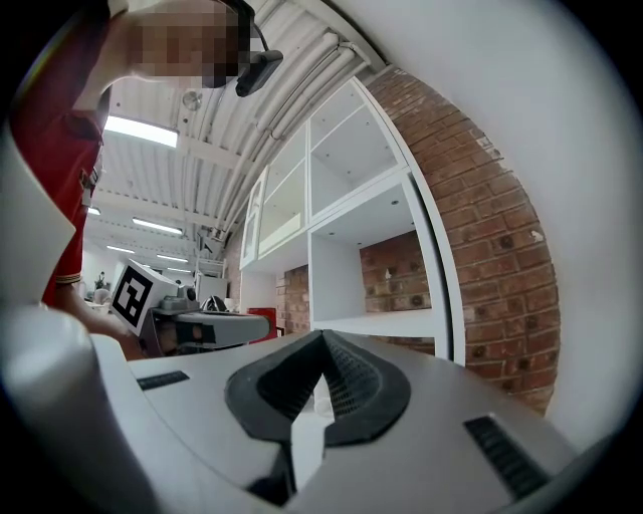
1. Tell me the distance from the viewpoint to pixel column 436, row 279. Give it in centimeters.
17.6cm
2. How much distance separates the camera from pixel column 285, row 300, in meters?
1.047m
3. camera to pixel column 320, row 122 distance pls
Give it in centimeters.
63.1cm
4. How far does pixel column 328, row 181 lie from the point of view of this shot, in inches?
20.9in
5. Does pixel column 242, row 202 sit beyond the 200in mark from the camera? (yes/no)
No
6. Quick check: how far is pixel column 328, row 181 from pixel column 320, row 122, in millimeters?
414mm
